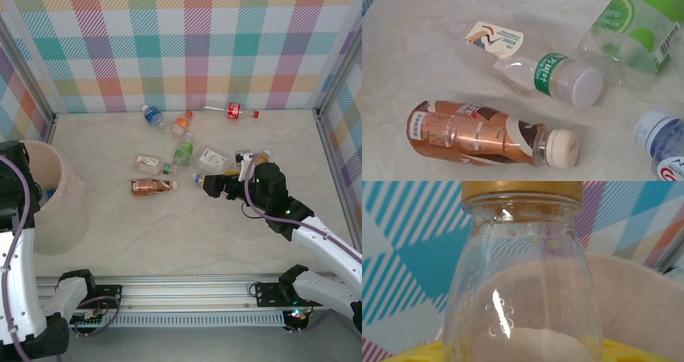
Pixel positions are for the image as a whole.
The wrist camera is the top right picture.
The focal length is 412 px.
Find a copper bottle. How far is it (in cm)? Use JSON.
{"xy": [492, 133], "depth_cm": 36.3}
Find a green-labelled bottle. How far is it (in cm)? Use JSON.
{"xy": [641, 11], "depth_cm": 33.2}
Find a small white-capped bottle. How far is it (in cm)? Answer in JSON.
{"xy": [544, 70], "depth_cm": 36.6}
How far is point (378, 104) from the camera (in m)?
0.574
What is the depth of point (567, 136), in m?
0.338
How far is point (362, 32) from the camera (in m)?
0.729
